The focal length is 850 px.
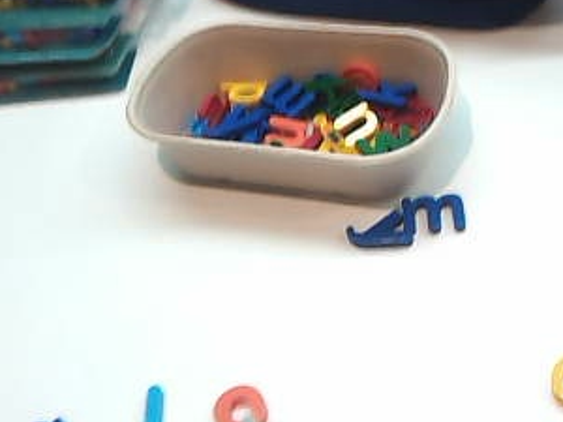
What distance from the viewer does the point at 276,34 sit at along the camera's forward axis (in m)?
0.533

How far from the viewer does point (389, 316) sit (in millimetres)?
426

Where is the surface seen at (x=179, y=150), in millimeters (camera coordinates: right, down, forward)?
(-57, -34, 482)

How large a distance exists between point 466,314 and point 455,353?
23 millimetres

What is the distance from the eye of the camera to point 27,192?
0.541 meters

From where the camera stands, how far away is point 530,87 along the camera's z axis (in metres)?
0.517

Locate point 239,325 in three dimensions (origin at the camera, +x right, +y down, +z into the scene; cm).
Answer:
(-2.1, 5.7, 44.1)

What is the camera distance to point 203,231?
488 millimetres

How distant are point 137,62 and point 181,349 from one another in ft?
0.831

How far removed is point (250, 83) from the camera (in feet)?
1.816

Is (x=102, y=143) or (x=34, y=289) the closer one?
(x=34, y=289)

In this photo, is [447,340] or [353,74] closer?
[447,340]

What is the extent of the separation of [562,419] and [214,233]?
209 millimetres

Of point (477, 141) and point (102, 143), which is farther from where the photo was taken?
point (102, 143)

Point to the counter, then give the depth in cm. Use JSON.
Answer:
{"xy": [12, 295], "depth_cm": 48.5}

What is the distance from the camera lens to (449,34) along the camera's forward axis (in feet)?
1.861

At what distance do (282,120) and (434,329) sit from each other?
165 millimetres

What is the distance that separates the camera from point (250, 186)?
0.505 metres
